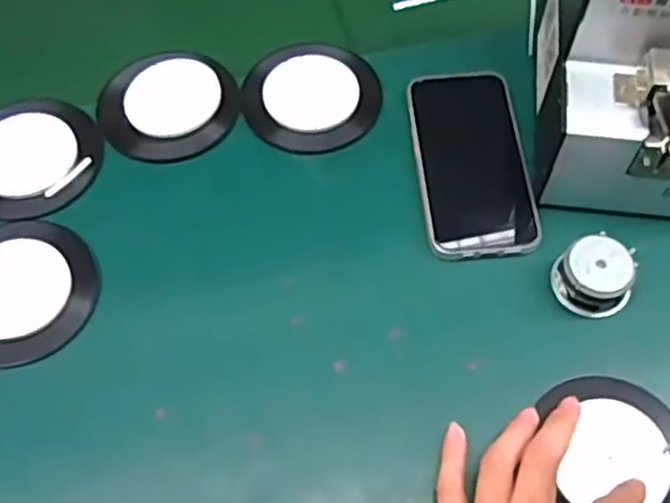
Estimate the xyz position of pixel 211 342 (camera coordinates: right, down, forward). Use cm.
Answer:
(-7.7, 5.7, 45.2)

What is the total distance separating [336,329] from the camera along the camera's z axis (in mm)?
453

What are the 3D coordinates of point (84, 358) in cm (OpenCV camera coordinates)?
(-15.5, 6.7, 45.4)

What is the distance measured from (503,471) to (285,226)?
21.4cm

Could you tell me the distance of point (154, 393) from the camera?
1.436 ft

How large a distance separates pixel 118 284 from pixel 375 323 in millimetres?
167

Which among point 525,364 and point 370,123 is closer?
point 525,364

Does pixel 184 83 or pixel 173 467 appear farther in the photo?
pixel 184 83

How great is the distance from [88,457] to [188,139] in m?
0.234

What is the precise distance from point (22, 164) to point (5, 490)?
0.727 ft

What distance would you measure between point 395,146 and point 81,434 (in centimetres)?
27.7

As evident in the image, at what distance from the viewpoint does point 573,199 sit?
48.6cm

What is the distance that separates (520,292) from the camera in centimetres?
46.3

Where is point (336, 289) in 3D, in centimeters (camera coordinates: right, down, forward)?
(0.1, 2.5, 46.7)

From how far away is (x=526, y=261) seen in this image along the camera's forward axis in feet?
1.544

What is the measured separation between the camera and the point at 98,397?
17.33 inches

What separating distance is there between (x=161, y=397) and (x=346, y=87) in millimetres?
259

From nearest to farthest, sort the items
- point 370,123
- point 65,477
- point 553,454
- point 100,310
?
point 553,454 < point 65,477 < point 100,310 < point 370,123

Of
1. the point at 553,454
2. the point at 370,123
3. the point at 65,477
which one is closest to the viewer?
the point at 553,454

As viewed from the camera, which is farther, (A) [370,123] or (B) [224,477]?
(A) [370,123]

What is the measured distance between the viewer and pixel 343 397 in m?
0.433

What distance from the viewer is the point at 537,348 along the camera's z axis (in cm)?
45.3

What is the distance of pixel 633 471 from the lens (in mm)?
395
